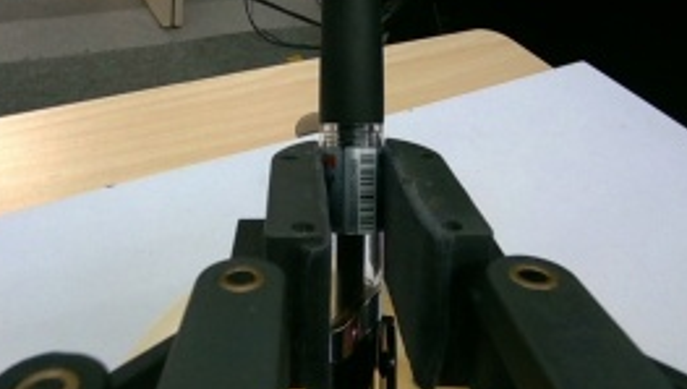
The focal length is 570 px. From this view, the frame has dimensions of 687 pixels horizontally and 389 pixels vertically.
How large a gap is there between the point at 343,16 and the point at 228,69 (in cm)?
153.8

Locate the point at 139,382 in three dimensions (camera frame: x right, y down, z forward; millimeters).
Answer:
(-24, 22, 67)

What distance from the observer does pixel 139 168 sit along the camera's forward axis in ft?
1.047

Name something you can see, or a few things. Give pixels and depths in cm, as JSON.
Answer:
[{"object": "black pen", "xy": [351, 32], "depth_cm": 8.1}]

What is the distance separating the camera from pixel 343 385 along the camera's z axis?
0.088 m

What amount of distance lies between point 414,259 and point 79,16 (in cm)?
176.6

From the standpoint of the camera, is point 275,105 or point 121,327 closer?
point 121,327

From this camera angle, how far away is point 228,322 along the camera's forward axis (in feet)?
0.206

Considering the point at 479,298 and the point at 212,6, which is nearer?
the point at 479,298

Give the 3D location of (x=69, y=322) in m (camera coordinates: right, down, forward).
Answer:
(-0.111, 0.052, 0.224)

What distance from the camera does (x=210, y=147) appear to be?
34.5 cm

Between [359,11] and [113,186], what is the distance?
0.233 metres

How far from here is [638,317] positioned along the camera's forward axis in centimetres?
29.5

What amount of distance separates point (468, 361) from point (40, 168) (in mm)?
293

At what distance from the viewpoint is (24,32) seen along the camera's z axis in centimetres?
147.3

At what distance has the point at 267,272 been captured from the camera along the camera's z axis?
7.1cm

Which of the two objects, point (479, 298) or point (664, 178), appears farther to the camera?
point (664, 178)

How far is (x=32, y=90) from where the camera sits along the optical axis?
51.77 inches
